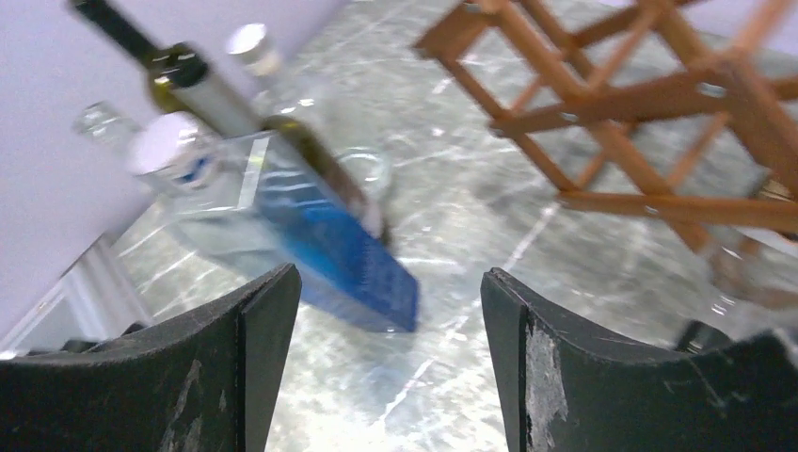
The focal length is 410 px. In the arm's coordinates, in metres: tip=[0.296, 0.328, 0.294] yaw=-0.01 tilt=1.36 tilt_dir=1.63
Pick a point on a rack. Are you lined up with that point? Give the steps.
Rack: pixel (616, 107)
Going straight down, the gripper lands at: (490, 373)
Error right in the picture ≈ 0.117 m
Error up in the picture ≈ 0.134 m
Picture right, in the arm's axes = (cos(yaw), sin(yaw)) = (cos(-0.01), sin(-0.01)) = (1.000, -0.010)
Picture up, in the arm's axes = (-sin(yaw), cos(yaw)) = (0.010, 1.000)
Move = error right × picture right + error up × picture up = 0.117 × (1.000, -0.010) + 0.134 × (0.010, 1.000) = (0.118, 0.133) m
New position = tip + move = (0.296, 0.328) + (0.118, 0.133) = (0.414, 0.461) m
Length of the move = √(0.118² + 0.133²) = 0.178 m
Lined up (within 0.02 m)? 0.178 ≥ 0.02, so no
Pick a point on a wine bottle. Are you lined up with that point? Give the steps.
Wine bottle: pixel (235, 108)
Going straight down, the gripper lands at: (490, 373)
Error right in the picture ≈ -0.126 m
Error up in the picture ≈ 0.146 m
Picture right, in the arm's axes = (cos(yaw), sin(yaw)) = (cos(-0.01), sin(-0.01)) = (1.000, -0.010)
Picture up, in the arm's axes = (-sin(yaw), cos(yaw)) = (0.010, 1.000)
Move = error right × picture right + error up × picture up = -0.126 × (1.000, -0.010) + 0.146 × (0.010, 1.000) = (-0.125, 0.147) m
New position = tip + move = (0.296, 0.328) + (-0.125, 0.147) = (0.171, 0.475) m
Length of the move = √((-0.125)² + 0.147²) = 0.193 m
Lined up (within 0.02 m)? 0.193 ≥ 0.02, so no
